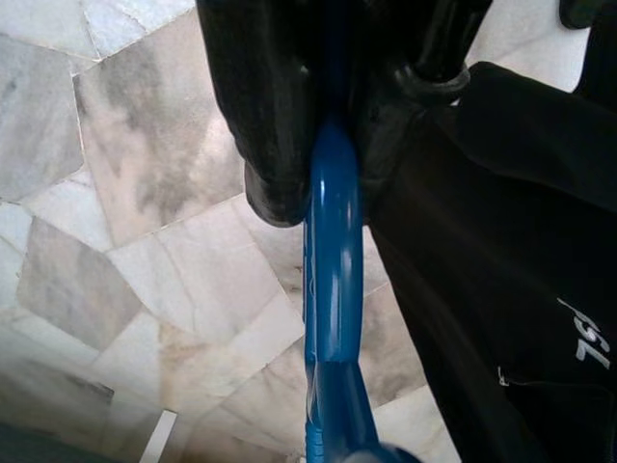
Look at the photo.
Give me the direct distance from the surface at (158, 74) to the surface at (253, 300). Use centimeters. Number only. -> 53.7
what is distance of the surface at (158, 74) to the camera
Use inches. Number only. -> 33.3
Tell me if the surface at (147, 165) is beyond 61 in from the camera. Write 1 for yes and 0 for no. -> 0
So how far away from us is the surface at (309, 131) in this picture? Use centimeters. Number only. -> 6.3
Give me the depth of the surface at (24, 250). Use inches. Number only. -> 31.7
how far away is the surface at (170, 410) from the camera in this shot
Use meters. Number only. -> 0.935
